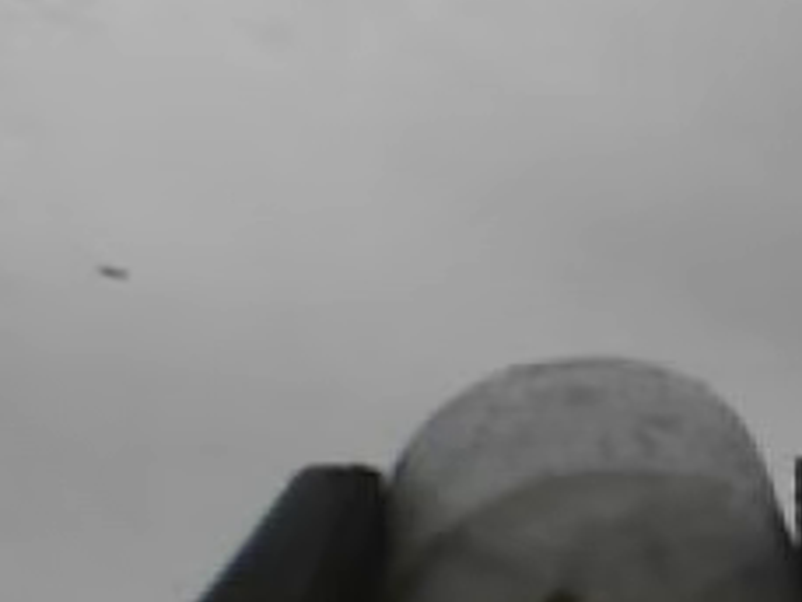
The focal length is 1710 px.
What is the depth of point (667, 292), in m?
0.246
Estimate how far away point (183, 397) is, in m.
0.250
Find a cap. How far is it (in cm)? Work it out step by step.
Position in the image: (590, 582)
Edge pixels: (390, 586), (796, 586)
Size in pixels = 796 - 390 = 406 px
True size ≈ 2.6 cm
Distance from the camera = focal length · true size / size in pixels = 1710 · 2.6 / 406 = 11.0 cm
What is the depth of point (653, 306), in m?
0.246
